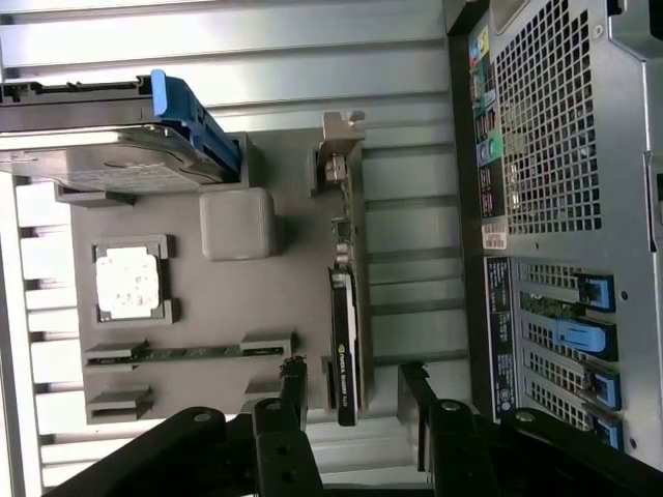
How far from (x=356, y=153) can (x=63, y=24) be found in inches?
9.51

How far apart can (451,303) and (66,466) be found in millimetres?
323

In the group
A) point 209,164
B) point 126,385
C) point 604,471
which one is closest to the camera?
point 604,471

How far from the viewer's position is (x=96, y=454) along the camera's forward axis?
0.313 m

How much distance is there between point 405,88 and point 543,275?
16.7 cm

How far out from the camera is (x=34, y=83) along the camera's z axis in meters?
0.152

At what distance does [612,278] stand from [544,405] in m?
0.136

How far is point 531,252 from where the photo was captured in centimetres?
22.7

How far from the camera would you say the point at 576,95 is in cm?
17.8

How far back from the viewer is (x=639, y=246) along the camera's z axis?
149 millimetres

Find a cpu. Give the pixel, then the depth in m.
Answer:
(127,283), 0.285 m

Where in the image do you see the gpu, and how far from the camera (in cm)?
(346, 312), 22.9 cm

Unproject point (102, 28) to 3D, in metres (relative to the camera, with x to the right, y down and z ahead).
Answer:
(-0.172, -0.170, 0.304)

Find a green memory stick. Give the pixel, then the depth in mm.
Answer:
[186,353], 288 mm

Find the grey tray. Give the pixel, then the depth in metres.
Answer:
(259, 312), 0.305 metres

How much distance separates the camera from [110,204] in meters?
0.286

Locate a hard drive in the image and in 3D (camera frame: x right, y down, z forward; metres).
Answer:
[104, 149], at (-0.092, -0.042, 0.164)

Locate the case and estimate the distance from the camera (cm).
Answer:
(550, 156), 20.3 cm

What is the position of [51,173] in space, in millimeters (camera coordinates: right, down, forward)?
(-140, -40, 203)

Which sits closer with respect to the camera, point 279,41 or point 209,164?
point 209,164

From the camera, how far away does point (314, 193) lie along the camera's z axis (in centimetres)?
28.0

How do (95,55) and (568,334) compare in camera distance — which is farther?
(95,55)

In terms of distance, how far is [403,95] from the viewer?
0.307 m
